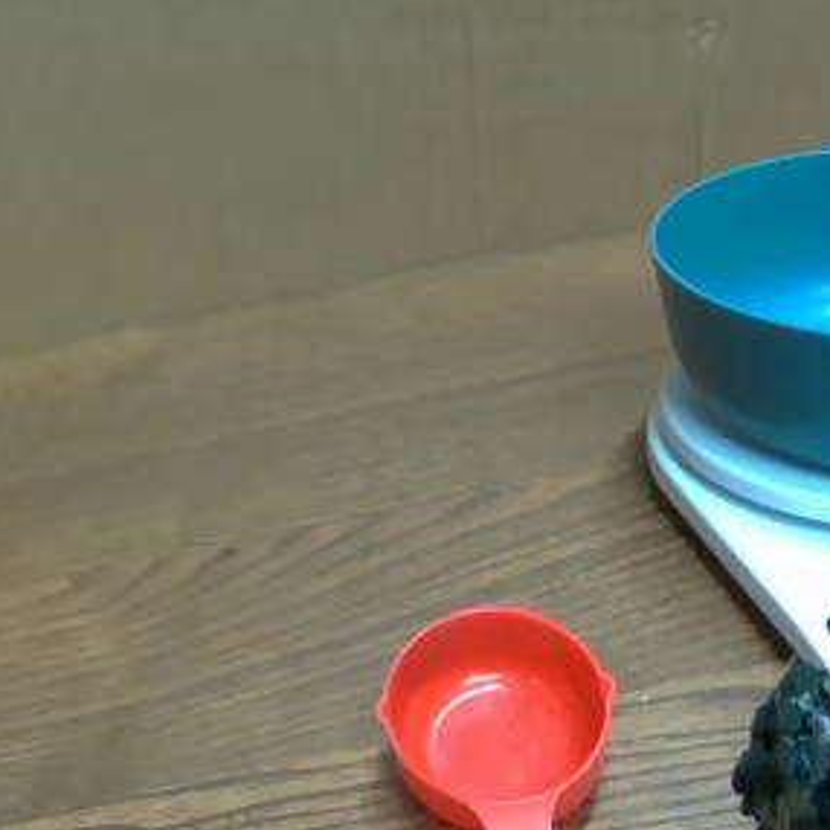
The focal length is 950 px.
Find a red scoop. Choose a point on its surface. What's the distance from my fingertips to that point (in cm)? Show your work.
Where the fingertips would meet: pixel (305, 736), depth ≈ 9.5 cm
Red scoop: pixel (494, 709), depth ≈ 28.8 cm
Forward = object depth - fingertip depth = 28.8 - 9.5 = 19.3 cm
Right of the fingertips ≈ 5.6 cm
Down from the fingertips ≈ 6.0 cm
Distance = sqrt(forward^2 + right^2 + down^2) = sqrt(19.3^2 + 5.6^2 + 6.0^2) = 21.0 cm
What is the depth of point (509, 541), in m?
0.372
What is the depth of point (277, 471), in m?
0.443
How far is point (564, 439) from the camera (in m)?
0.427
